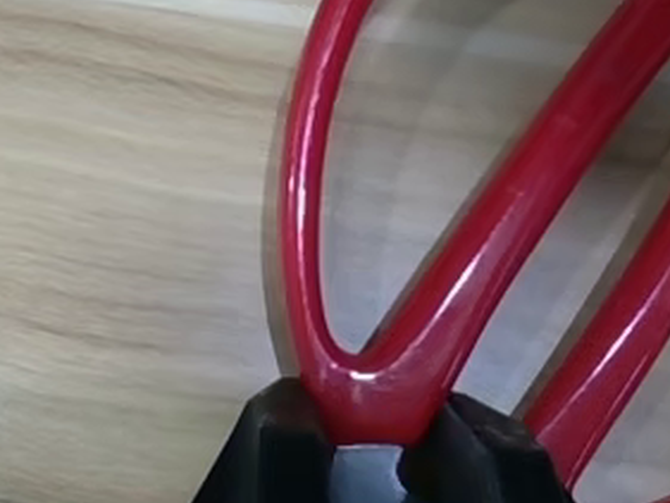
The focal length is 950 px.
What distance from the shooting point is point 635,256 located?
126mm

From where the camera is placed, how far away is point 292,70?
132 mm

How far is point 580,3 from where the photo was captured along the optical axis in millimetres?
137

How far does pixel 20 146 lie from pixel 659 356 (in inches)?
3.58

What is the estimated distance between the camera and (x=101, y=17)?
13.1 cm

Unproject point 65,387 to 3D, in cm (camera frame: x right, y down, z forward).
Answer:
(-3.6, 1.8, 12.3)

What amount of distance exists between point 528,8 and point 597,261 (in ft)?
0.121

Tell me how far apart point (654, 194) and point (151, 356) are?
0.073 meters

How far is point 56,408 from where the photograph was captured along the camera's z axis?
123mm

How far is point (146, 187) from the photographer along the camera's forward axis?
12.7cm

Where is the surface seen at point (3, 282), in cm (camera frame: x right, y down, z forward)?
(-4.5, 0.4, 12.5)

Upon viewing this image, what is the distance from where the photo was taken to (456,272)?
115 millimetres

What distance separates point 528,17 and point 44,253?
74 mm

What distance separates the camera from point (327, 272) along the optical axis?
0.130 m

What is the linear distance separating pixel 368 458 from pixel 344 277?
0.092 ft

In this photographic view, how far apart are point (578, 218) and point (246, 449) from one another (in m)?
0.059

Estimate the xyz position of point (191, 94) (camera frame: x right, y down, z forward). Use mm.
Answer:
(-19, -21, 130)

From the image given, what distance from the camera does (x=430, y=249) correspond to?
0.130 metres
